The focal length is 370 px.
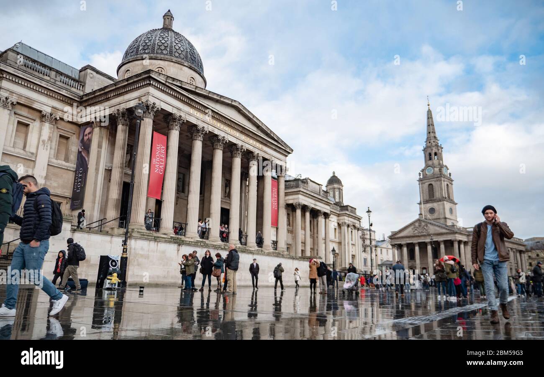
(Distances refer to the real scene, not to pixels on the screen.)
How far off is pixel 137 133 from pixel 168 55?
15755 mm

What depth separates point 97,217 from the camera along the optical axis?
22406mm

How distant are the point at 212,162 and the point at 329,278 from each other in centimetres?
1298

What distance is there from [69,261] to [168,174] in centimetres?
1186

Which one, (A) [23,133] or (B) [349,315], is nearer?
(B) [349,315]

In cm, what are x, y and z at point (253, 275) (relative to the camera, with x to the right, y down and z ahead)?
(-89, 417, 1781)

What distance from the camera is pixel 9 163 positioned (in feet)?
70.8

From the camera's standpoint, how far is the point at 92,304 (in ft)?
26.3

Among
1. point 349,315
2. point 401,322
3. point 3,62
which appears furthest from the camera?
point 3,62

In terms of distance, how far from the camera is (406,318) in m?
6.92

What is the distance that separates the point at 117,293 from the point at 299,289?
48.5 ft

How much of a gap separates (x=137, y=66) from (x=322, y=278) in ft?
71.9

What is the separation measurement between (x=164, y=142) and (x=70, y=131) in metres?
7.08

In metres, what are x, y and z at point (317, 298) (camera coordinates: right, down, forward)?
(1.66, 4.04, 13.60)

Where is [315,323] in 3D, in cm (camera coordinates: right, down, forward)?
(70, 216, 591)

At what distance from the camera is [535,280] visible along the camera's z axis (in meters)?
19.9

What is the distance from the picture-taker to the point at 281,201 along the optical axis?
3303cm

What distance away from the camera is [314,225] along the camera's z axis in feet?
163

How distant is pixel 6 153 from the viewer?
69.6 feet
